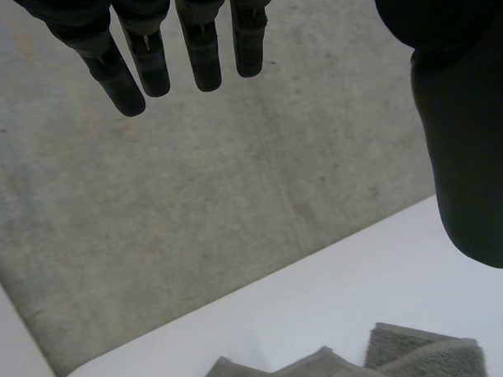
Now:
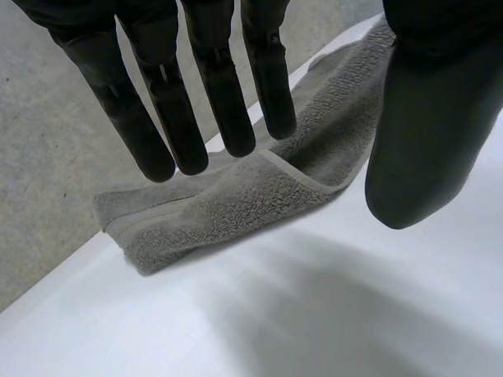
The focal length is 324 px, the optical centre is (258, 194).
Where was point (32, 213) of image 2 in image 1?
[174, 266]
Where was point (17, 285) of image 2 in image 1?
[141, 325]
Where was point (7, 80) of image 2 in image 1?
[197, 148]
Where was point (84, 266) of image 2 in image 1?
[209, 341]
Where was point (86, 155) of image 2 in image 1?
[234, 225]
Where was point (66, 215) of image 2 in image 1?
[200, 275]
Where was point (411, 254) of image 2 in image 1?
out of view
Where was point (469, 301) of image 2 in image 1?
out of view
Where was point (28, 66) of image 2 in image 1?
[216, 139]
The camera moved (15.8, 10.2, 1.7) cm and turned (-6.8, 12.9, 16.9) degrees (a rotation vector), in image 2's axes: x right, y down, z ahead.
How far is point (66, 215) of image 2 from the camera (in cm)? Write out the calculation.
Match in image 1: (200, 275)
Lens distortion: small
With the camera's turn undone = (200, 275) rotated by (6.8, -12.9, -16.9) degrees = (146, 264)
Parallax in x = 146 - 66 = 80 px
Pixels from centre = 146 - 258 = -112 px
Depth = (focal length × move right - pixels from centre × move ahead) / parallax = (324 × 15.8 - (-112) × 1.7) / 80 = (5119.2 - (-190.4)) / 80 = 5309.6 / 80 = 66.4 cm
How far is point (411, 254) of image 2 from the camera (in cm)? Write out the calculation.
Match in image 1: out of view, so can't triangulate
Depth by eye ≈ 22.0 cm
